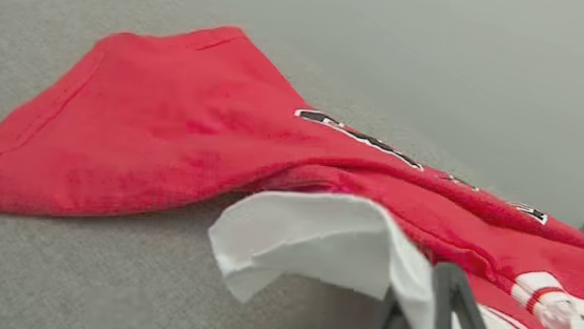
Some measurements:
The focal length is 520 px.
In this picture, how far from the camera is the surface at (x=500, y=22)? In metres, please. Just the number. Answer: 0.579
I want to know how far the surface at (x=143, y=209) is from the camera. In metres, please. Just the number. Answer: 0.256
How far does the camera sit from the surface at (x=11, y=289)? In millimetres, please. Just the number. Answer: 226
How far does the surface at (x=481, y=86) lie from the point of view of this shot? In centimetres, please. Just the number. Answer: 62.5
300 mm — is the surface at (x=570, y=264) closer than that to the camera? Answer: yes
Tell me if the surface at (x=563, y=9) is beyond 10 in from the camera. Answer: yes
